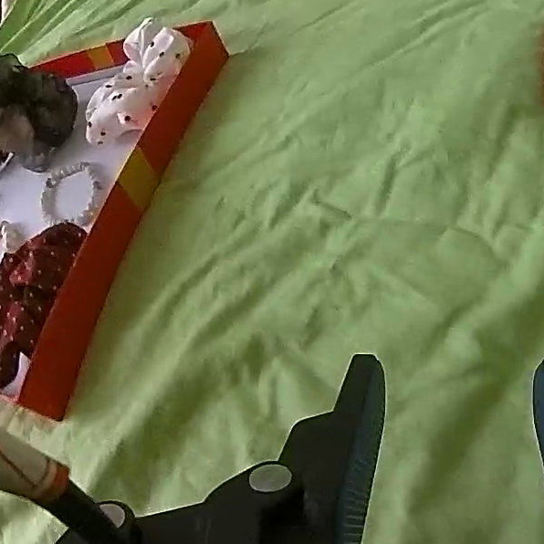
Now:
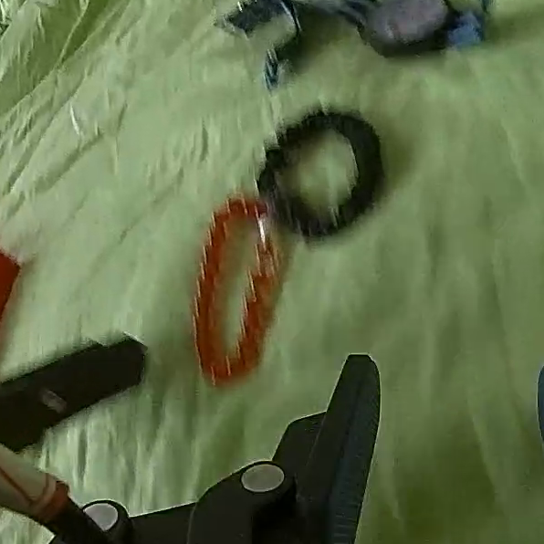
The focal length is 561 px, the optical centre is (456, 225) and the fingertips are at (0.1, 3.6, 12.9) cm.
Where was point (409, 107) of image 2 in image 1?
out of view
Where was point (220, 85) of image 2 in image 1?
out of view
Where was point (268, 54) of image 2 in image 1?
out of view
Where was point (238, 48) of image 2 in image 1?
out of view
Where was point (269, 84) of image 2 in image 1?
out of view
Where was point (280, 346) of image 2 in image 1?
out of view
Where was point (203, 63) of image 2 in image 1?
out of view
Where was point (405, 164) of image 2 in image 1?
out of view
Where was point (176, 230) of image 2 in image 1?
[505, 26]
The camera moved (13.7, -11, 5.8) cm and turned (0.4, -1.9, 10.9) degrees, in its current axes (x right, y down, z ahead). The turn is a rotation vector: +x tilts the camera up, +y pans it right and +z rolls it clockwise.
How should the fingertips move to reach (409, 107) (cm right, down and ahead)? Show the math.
Same point in image 1: out of view, so can't triangulate
Depth by eye ≈ 21.6 cm
Right of the camera = (x − centre x) × depth ÷ focal length = (409 − 456) × 21.6 ÷ 561 = -1.8 cm
Down from the camera = (y − centre y) × depth ÷ focal length = (107 − 225) × 21.6 ÷ 561 = -4.5 cm
Offset = (right, down, depth) − fingertips = (-1.8, -4.5, 21.6) − (0.1, 3.6, 12.9) = (-1.9, -8.1, 8.7) cm
Would the fingertips close on that exact spot? no
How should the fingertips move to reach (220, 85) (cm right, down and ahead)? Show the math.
Same point in image 1: out of view, so can't triangulate
Depth by eye ≈ 27.6 cm
Right of the camera ≈ -12.7 cm
Down from the camera ≈ -7.6 cm
Offset = (right, down, depth) − fingertips = (-12.7, -7.6, 27.6) − (0.1, 3.6, 12.9) = (-12.8, -11.2, 14.7) cm
Would the fingertips close on that exact spot? no
